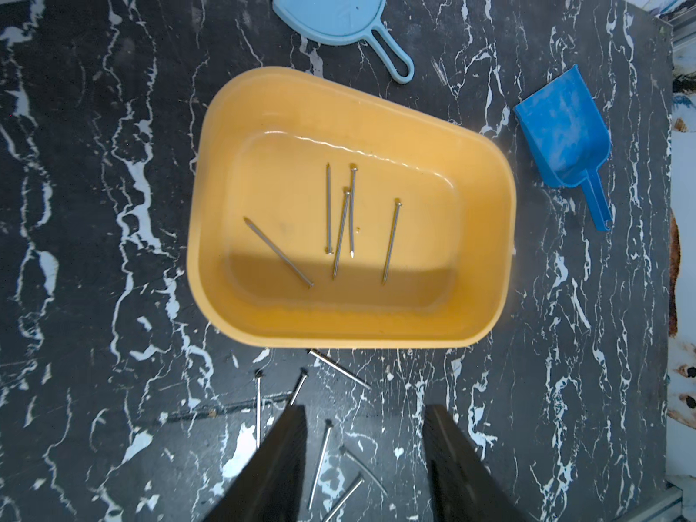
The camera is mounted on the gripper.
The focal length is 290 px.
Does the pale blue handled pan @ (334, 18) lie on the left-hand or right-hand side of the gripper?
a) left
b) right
a) left
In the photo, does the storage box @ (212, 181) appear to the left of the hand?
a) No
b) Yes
b) Yes
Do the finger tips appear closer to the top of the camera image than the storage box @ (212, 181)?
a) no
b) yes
a) no
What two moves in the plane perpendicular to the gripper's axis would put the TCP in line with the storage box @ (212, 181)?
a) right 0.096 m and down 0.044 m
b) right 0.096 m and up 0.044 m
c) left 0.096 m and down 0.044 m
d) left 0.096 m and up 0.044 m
d) left 0.096 m and up 0.044 m
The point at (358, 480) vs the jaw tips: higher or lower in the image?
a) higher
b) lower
b) lower
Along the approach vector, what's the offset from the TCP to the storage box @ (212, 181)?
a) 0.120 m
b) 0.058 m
a) 0.120 m
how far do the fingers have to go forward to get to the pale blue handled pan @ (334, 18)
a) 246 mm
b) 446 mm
a) 246 mm
